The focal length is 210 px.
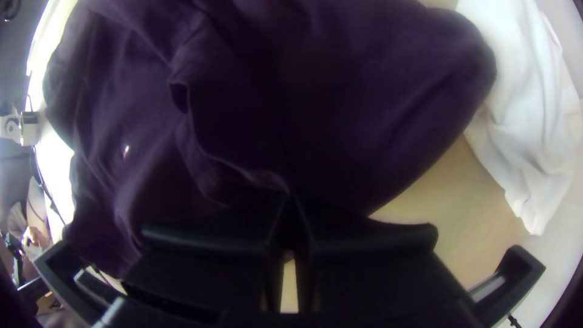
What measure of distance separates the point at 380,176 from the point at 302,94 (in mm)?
78

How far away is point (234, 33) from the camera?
0.405 feet

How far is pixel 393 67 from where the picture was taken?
0.13 meters

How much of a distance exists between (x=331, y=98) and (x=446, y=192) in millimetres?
132

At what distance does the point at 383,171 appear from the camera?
5.38 inches

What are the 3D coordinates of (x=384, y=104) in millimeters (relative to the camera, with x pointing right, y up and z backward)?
(63, 24, -132)

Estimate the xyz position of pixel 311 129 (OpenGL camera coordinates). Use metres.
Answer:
(0.013, 0.006, -0.134)

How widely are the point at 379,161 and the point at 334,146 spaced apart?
0.04 metres

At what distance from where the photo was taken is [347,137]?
0.447 ft

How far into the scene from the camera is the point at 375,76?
128 millimetres

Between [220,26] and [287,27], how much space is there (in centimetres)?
4.6

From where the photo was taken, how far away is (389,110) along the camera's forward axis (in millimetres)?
133

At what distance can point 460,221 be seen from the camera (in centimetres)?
14.2

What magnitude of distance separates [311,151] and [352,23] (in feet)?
0.30

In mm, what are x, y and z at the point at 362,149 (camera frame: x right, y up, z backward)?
(48, -7, -136)

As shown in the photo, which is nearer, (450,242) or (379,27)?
(379,27)

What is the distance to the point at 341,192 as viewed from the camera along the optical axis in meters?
0.14

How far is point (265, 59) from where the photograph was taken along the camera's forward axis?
12.7 centimetres

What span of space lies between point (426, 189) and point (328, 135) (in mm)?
98
